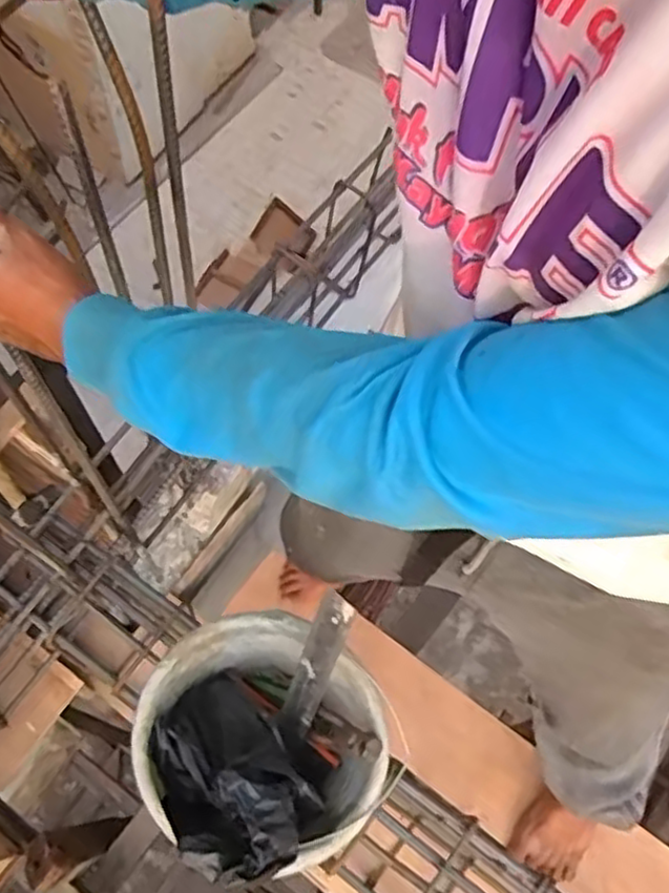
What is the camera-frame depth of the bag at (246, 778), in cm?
73.5
